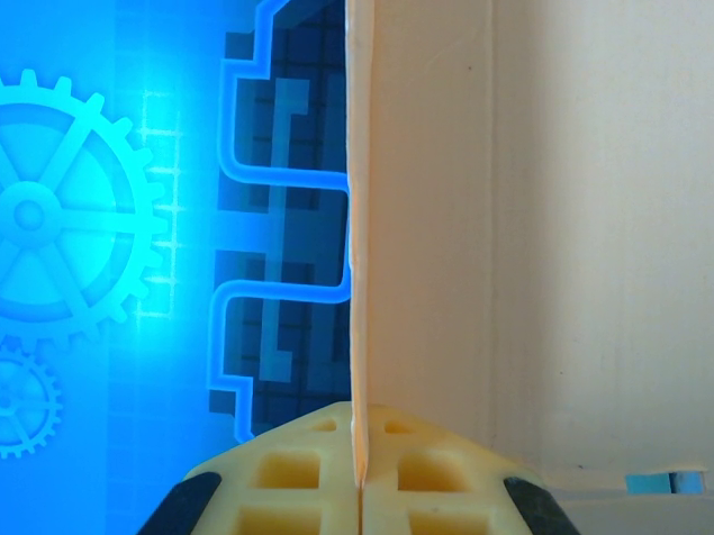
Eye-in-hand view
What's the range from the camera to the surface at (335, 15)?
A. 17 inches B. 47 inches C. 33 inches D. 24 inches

A

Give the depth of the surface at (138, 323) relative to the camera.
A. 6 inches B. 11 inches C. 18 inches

C

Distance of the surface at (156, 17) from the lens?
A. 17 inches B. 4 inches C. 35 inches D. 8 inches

A

